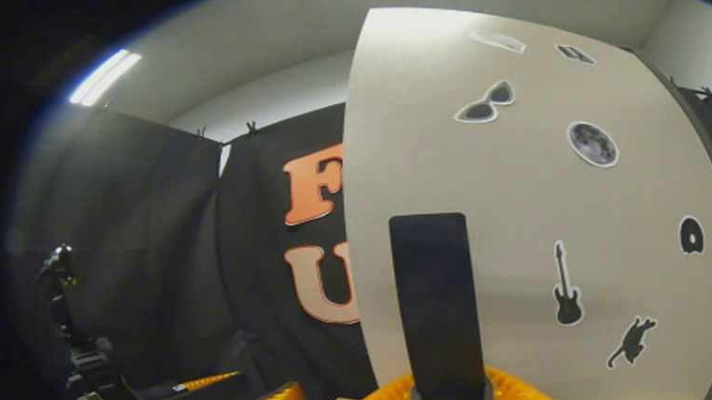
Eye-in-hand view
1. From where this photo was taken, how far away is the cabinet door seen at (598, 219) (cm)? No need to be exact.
~13 centimetres
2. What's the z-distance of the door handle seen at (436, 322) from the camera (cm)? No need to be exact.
~11 centimetres
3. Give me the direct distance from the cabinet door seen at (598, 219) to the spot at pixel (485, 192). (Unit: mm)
~73 millimetres
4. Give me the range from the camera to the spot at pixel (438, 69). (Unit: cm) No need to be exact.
~19 centimetres
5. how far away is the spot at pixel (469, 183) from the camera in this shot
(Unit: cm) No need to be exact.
~16 centimetres
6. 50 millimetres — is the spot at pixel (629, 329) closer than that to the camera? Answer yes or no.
No
